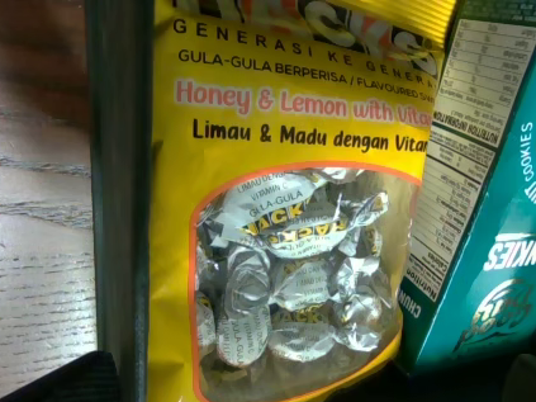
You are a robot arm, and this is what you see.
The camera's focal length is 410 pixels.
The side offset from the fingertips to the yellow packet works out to 0.2 cm to the left.
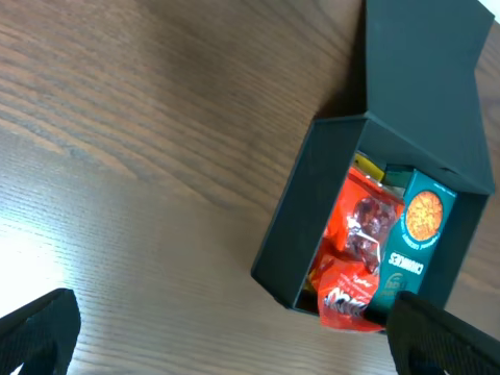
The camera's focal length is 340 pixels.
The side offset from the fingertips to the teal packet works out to 21.0 cm to the right.
